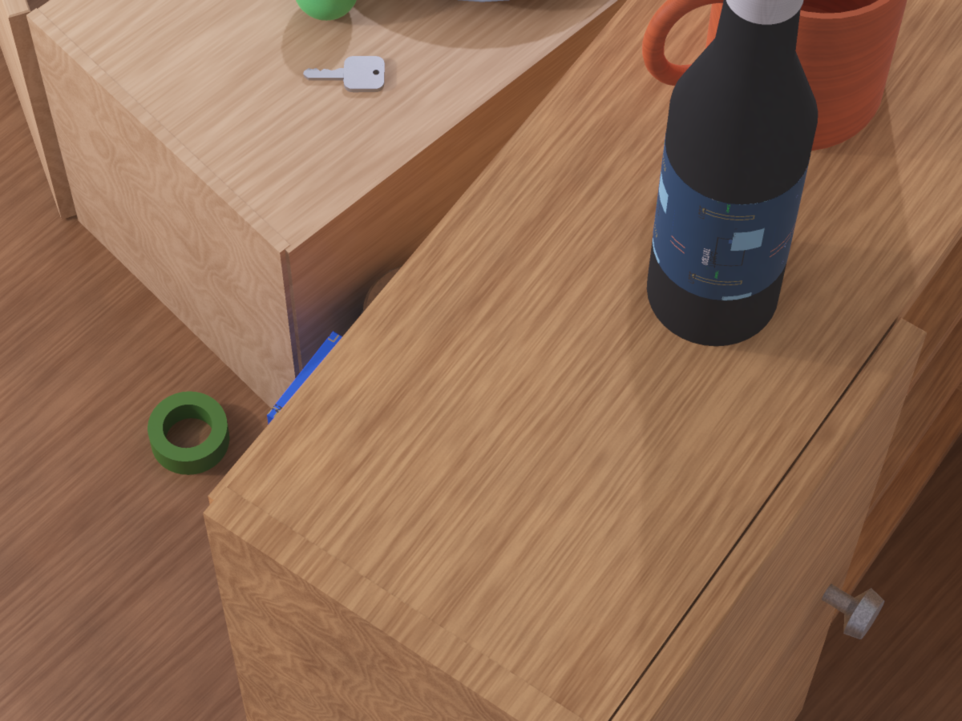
Ranking the surface at (x=418, y=618) and the key at (x=354, y=74) by distance from the camera, which comes out farther?
Answer:
key at (x=354, y=74)
Range to the surface at (x=191, y=321) (m)? No need to be exact. Leave out the unit.
Answer:
1.6
quick q: the surface at (x=910, y=505) under 0.63 m from the cam? Yes or no?
Answer:
no
quick q: the surface at (x=110, y=529) farther from cam than the surface at (x=748, y=318)? Yes or no?
Answer:
yes
